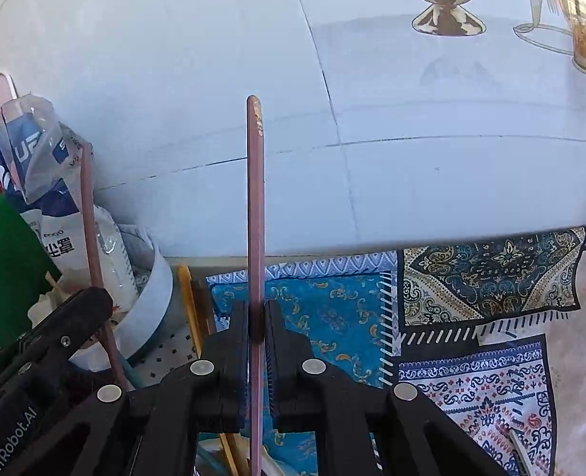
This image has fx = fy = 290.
Quick check: how far is the surface at (472, 119) from the surface at (290, 259)?
Answer: about 236 millimetres
Which object has the greater depth, the surface at (472, 119) or the surface at (232, 471)?
Answer: the surface at (472, 119)
If I'm looking through this camera, how far away is the surface at (68, 312)?
Answer: about 104 millimetres
The surface at (34, 385) is how far from the camera?
Answer: about 54 millimetres
